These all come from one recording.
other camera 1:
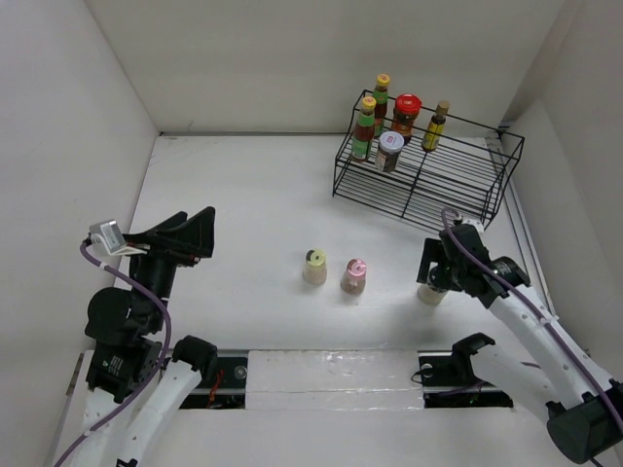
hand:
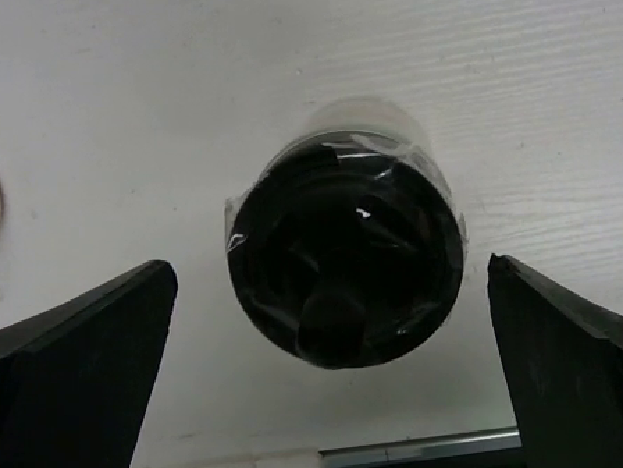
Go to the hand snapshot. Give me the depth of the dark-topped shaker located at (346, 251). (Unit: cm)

Estimated at 13 cm.

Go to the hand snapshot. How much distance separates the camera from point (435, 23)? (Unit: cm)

Close to 22 cm.

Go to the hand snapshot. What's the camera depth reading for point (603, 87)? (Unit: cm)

Looks like 22 cm.

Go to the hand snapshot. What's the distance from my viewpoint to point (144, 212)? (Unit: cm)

Looks like 26 cm.

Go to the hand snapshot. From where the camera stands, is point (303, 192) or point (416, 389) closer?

Point (303, 192) is closer to the camera.

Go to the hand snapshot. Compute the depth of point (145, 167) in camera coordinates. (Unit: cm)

Approximately 25 cm.

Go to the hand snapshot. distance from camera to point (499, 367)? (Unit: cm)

Around 27 cm.

